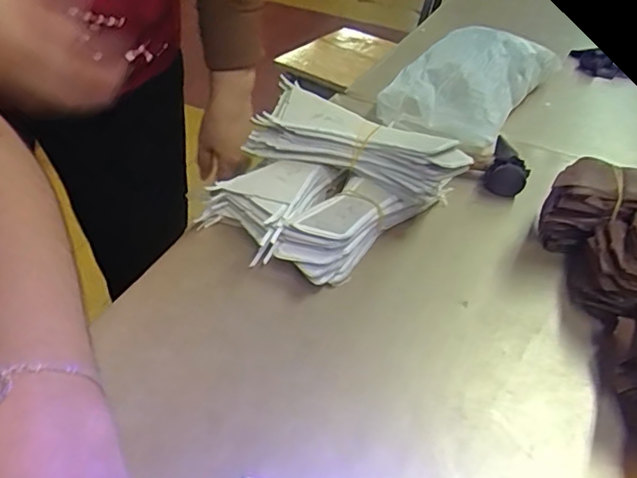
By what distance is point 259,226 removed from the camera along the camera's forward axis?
439mm

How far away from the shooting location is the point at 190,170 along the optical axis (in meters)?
0.724

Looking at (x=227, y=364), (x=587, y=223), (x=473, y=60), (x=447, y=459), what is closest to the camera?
(x=447, y=459)

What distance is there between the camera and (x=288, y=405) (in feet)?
1.139

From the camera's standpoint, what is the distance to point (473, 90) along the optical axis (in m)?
0.608

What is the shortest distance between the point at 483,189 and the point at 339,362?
265 mm

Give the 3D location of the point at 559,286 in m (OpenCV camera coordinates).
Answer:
(0.196, 0.038, 0.453)

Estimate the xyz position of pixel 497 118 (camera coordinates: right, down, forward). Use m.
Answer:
(0.193, -0.129, 0.598)

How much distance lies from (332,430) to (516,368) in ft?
0.455

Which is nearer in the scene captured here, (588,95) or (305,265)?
(305,265)

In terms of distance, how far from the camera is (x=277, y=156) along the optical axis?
0.507m

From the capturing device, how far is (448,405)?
1.169ft

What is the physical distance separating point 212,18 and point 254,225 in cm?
30.6

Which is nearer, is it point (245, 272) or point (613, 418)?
point (613, 418)

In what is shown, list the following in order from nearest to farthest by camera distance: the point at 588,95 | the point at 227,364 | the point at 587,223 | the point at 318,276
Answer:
the point at 227,364
the point at 318,276
the point at 587,223
the point at 588,95

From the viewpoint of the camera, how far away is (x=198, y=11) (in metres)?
0.630

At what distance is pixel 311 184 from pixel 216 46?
261mm

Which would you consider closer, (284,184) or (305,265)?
(305,265)

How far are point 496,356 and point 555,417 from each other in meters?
0.053

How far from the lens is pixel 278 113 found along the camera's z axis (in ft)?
1.640

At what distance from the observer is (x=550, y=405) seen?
362 millimetres

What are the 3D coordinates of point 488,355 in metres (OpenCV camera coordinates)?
(0.118, 0.081, 0.387)

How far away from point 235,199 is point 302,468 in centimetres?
22.2
